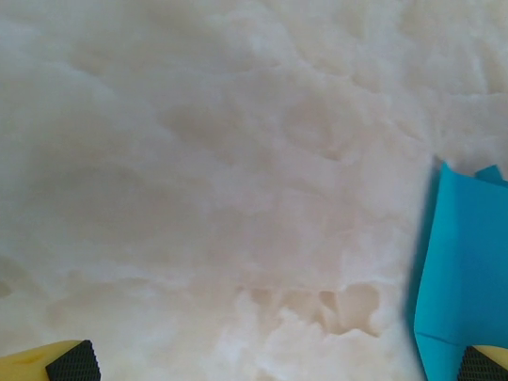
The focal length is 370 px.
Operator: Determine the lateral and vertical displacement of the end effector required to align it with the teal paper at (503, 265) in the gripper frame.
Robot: Right 13.7 centimeters; down 4.7 centimeters
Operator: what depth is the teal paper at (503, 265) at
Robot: 22.3 centimeters
